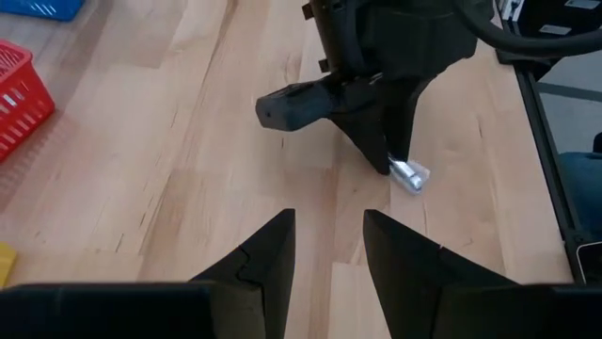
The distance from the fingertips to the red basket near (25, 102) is 11 inches.
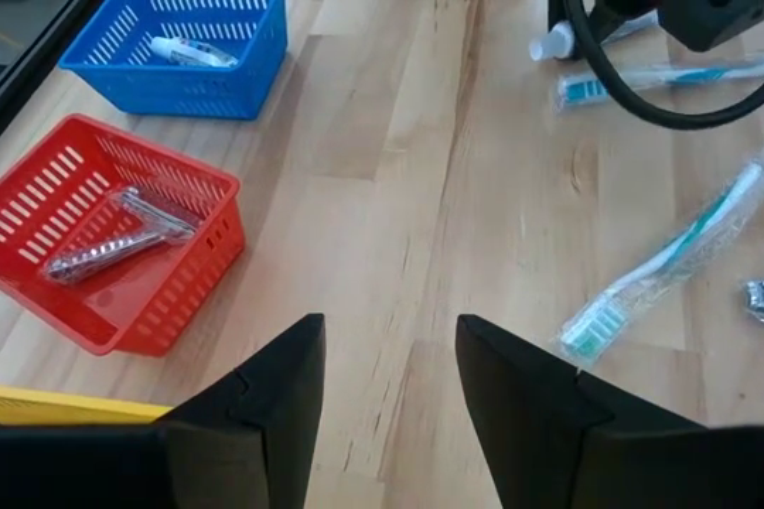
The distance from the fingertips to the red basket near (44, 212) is 12 inches.
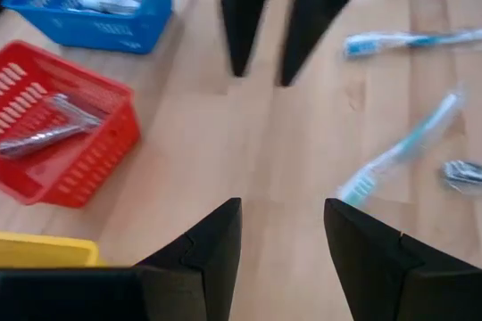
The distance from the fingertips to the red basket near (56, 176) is 7 inches.
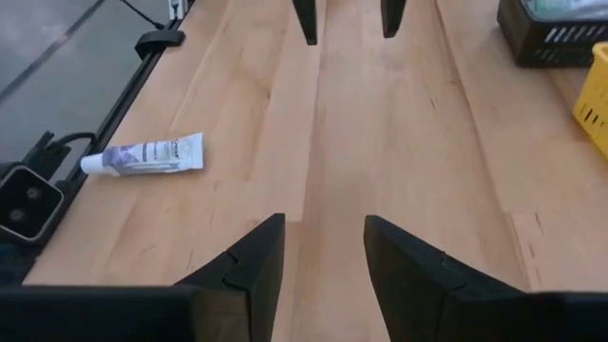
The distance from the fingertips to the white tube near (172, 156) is 7 inches.
